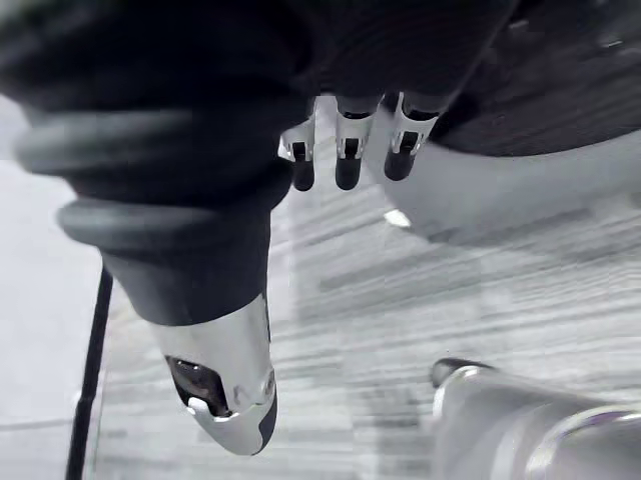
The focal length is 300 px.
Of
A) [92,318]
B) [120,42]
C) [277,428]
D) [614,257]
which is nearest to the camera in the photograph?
[120,42]

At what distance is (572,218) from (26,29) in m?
0.656

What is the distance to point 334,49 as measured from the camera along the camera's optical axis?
104 millimetres

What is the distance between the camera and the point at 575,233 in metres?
0.488

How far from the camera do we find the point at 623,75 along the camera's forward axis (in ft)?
0.895

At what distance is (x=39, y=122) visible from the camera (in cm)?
10.3

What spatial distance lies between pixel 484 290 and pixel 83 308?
1293mm

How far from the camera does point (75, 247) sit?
3.825 ft

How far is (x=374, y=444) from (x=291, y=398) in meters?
0.195

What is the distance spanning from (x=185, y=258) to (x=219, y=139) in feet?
0.185

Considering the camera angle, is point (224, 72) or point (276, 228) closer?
point (224, 72)

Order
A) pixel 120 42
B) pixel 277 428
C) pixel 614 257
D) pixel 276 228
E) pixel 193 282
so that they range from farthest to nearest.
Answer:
pixel 276 228 > pixel 277 428 > pixel 614 257 > pixel 193 282 > pixel 120 42

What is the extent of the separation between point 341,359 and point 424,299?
20.9 centimetres

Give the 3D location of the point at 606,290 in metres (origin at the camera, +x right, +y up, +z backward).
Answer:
(0.439, -0.057, -0.448)

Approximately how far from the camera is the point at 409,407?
535 millimetres

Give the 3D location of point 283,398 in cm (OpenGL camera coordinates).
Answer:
(-6.1, -32.4, -67.1)

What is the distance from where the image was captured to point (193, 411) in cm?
20.7

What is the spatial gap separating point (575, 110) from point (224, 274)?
1.256 ft

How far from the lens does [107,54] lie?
84 mm

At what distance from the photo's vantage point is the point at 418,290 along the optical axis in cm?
58.8

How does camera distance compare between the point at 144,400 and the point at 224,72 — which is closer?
the point at 224,72

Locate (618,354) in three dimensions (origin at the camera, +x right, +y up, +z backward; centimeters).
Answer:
(43.1, -14.4, -41.9)

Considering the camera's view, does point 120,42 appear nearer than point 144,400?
Yes
